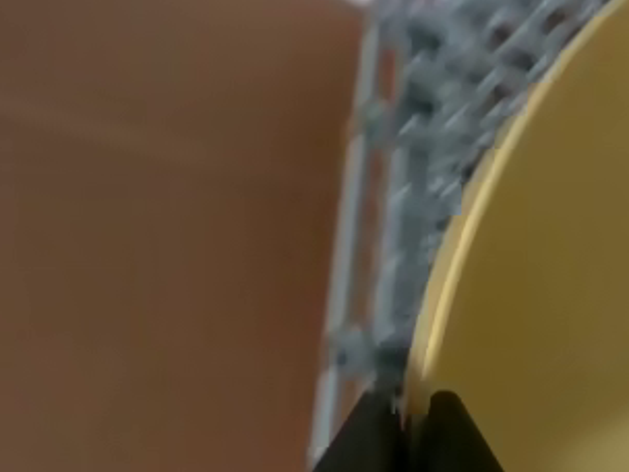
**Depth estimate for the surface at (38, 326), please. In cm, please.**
around 55.2 cm

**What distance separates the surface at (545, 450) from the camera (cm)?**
around 10.6 cm

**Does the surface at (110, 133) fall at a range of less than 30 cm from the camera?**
nope

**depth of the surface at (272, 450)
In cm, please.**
around 66.6 cm

